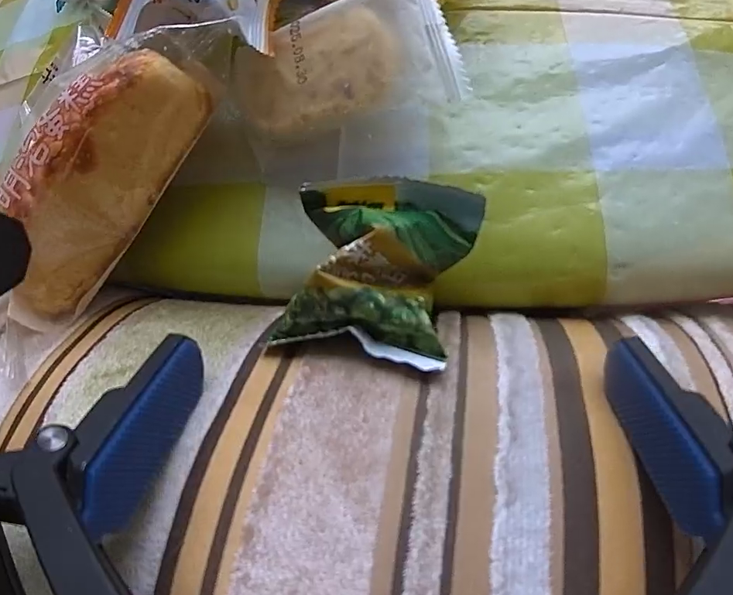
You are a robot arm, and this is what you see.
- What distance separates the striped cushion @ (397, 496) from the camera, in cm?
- 9.4 centimeters
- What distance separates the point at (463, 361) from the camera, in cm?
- 12.2 centimeters
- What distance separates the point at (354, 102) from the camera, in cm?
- 13.3 centimeters
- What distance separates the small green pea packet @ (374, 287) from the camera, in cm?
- 12.2 centimeters
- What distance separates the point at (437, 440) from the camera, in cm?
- 10.3 centimeters
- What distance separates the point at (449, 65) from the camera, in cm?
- 12.4 centimeters
